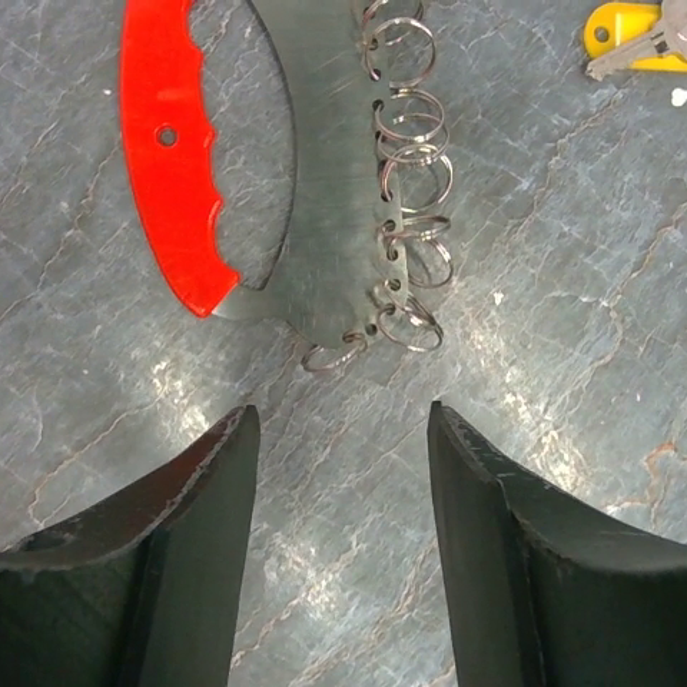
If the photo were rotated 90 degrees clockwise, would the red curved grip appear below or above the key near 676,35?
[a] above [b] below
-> a
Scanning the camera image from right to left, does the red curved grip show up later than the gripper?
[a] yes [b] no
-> a
